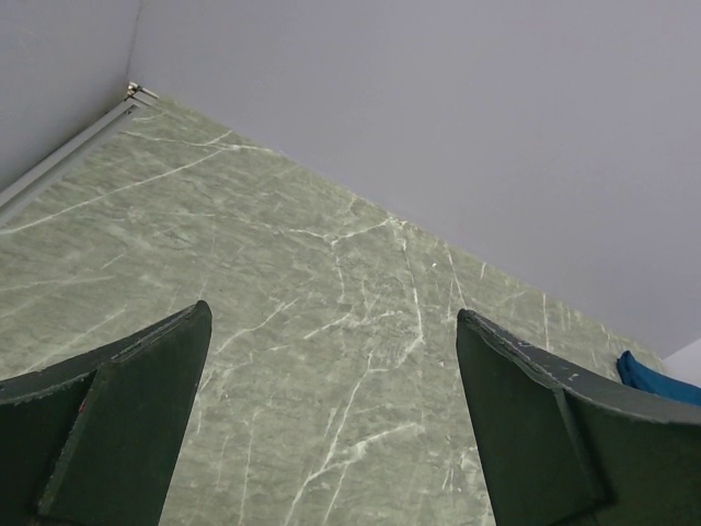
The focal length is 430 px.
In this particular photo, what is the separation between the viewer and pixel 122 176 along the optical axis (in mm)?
505

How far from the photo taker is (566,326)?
2.648ft

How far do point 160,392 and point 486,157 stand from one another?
664 millimetres

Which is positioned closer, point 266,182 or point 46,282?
point 46,282

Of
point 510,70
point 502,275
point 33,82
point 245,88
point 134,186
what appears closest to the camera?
point 33,82

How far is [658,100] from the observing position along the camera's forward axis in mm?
599

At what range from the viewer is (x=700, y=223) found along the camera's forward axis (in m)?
0.72

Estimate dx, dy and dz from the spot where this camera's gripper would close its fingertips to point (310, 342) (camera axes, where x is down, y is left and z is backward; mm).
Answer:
(68, 37, -331)

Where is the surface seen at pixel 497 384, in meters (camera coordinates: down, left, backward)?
(0.030, -0.038, -0.108)

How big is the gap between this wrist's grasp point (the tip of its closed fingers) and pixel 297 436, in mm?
291

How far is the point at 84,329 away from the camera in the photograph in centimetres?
36.8

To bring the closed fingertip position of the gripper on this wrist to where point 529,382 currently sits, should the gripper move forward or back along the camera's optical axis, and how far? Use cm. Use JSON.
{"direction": "back", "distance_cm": 6.1}

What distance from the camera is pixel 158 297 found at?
1.392ft

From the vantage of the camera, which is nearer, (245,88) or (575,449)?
(575,449)

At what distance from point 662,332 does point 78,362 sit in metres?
1.08

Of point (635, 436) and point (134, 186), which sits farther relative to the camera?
point (134, 186)

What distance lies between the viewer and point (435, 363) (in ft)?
1.84

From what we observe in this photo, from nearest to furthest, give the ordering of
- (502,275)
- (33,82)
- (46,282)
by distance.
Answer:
(46,282), (33,82), (502,275)

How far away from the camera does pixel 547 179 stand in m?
0.70

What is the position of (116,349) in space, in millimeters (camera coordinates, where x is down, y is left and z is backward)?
(20, 56, -102)

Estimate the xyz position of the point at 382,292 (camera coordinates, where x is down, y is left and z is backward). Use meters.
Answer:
(0.037, -0.048, -0.602)

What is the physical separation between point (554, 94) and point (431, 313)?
36.1 centimetres

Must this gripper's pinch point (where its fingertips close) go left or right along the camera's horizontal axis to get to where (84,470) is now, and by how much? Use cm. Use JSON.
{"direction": "left", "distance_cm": 4.4}

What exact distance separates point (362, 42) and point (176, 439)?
0.59m

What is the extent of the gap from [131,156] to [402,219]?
17.24 inches

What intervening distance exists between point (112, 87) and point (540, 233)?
0.73m

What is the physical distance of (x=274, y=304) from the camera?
0.49m
